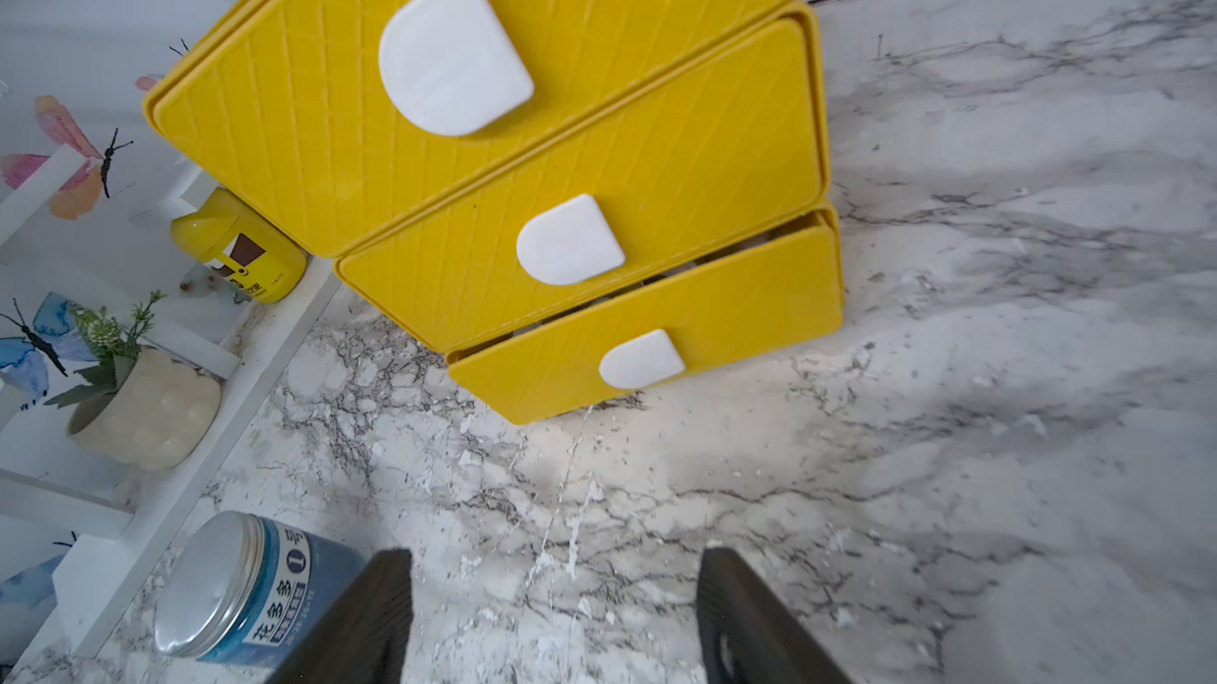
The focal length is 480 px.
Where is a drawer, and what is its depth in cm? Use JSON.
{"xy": [762, 298], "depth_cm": 20.3}
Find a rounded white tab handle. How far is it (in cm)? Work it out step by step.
Pixel: (644, 360)
Edges: (601, 377), (675, 349)
Apparent span = √((675 − 601)² + (377 − 349)²) = 79 px
True span ≈ 3.7 cm
Depth = focal length × true span ÷ apparent span = 480 × 3.7 ÷ 79 = 22.5 cm
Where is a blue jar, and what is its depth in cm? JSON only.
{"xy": [259, 576], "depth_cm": 23.9}
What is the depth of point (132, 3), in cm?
55.0
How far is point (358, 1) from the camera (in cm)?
12.5
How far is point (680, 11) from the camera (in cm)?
12.9
